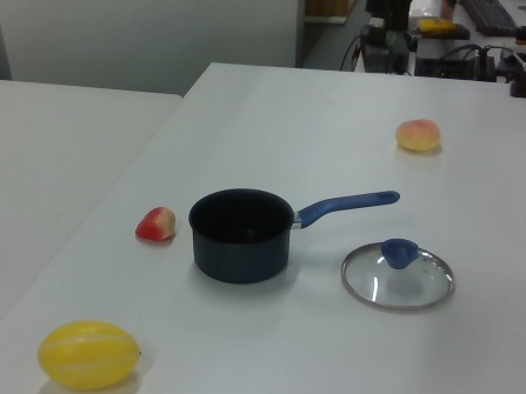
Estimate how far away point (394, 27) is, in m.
0.998
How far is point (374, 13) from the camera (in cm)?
89.3
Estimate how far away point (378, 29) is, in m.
0.914
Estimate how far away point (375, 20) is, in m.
0.910
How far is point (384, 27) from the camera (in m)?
0.915
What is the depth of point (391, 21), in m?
0.997
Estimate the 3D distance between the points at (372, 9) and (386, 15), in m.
0.024
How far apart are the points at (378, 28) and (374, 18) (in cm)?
1.4
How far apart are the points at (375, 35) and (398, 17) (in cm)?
9.8
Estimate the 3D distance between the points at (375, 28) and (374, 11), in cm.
3.0
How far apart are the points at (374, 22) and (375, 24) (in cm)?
0.4
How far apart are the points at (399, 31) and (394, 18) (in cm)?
1.9
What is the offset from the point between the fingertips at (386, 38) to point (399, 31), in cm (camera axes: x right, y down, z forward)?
2.7, -1.9, 2.9
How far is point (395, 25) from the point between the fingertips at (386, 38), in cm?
4.4
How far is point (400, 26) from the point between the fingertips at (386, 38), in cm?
4.4
